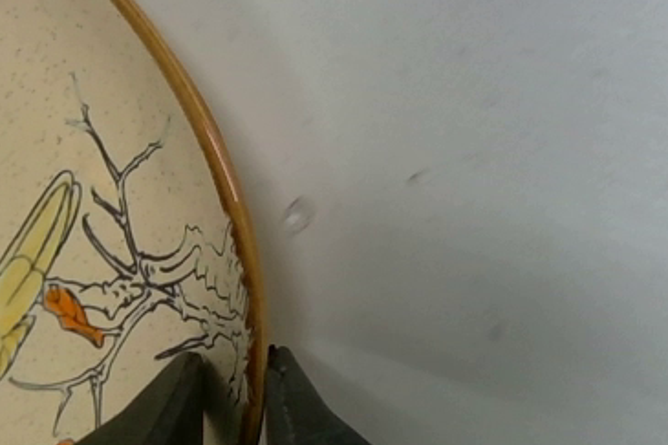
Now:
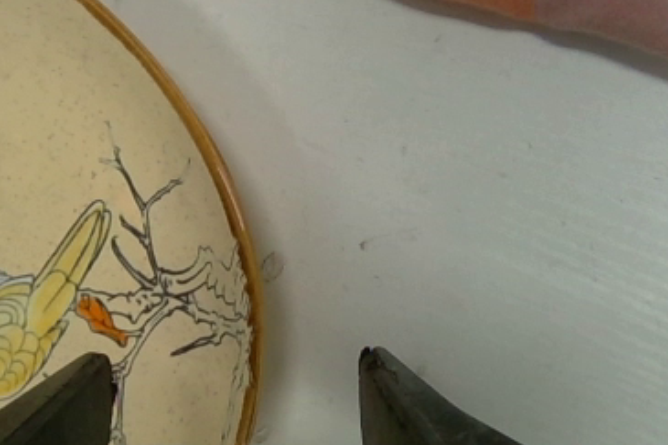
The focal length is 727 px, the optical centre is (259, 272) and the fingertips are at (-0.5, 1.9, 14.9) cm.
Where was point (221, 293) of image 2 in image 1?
[213, 284]
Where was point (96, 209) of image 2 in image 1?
[63, 182]
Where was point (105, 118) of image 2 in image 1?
[69, 68]
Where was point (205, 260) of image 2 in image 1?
[193, 243]
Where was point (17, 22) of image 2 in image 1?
out of view
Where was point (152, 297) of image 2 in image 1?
[132, 288]
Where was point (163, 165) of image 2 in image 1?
[140, 125]
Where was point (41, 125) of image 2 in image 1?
out of view
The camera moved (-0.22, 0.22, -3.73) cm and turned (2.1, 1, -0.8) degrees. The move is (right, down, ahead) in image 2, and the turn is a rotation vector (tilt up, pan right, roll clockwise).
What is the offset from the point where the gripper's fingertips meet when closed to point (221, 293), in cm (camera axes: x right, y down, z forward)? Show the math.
Match in image 1: (213, 284)
Lens distortion: small
With the camera's turn undone = (213, 284) rotated by (-2.1, -1, 0.8) degrees = (200, 310)
Parallax in x = 200 - 221 = -21 px
Pixels from centre = 200 - 259 = -59 px
Depth = (focal length * move right - pixels from centre * move ahead) / parallax = (727 * (-0.22) - (-59) * (-3.73)) / (-21) = (-159.94 - 220.07) / (-21) = -380.01 / (-21) = 18.1 cm
Right of the camera = (x - centre x) * depth / focal length = (221 - 259) * 18.1 / 727 = -0.9 cm
Down from the camera = (y - centre y) * depth / focal length = (293 - 272) * 18.1 / 727 = 0.5 cm
Offset = (right, down, depth) - fingertips = (-0.9, 0.5, 18.1) - (-0.5, 1.9, 14.9) = (-0.4, -1.4, 3.2) cm
Is that point where the fingertips would close? no
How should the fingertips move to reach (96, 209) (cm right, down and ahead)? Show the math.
Match in image 1: (63, 182)
Lens distortion: small
With the camera's turn undone = (63, 182) rotated by (-2.1, -1, 0.8) degrees = (51, 206)
Parallax in x = 51 - 96 = -45 px
Pixels from centre = 51 - 259 = -208 px
Depth = (focal length * move right - pixels from centre * move ahead) / parallax = (727 * (-0.22) - (-208) * (-3.73)) / (-45) = (-159.94 - 775.84) / (-45) = -935.78 / (-45) = 20.8 cm
Right of the camera = (x - centre x) * depth / focal length = (96 - 259) * 20.8 / 727 = -4.7 cm
Down from the camera = (y - centre y) * depth / focal length = (209 - 272) * 20.8 / 727 = -1.8 cm
Offset = (right, down, depth) - fingertips = (-4.7, -1.8, 20.8) - (-0.5, 1.9, 14.9) = (-4.2, -3.7, 5.9) cm
Is that point where the fingertips would close? no
